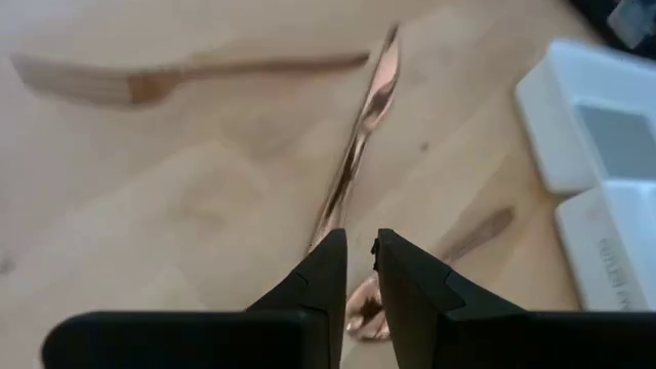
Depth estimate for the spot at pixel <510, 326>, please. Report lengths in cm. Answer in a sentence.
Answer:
The spot at pixel <510, 326> is at a depth of 4.1 centimeters.
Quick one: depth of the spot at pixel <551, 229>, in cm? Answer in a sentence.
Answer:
The distance between the lens and the spot at pixel <551, 229> is 26.3 centimeters.
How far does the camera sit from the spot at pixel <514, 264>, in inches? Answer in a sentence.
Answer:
The spot at pixel <514, 264> has a depth from the camera of 9.3 inches.
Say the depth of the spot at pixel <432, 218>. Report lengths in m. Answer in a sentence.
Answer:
The camera sees the spot at pixel <432, 218> at a depth of 0.222 meters.
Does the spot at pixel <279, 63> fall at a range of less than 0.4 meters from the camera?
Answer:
yes
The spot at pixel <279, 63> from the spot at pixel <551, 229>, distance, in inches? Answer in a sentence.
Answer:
The spot at pixel <279, 63> and the spot at pixel <551, 229> are 9.6 inches apart.
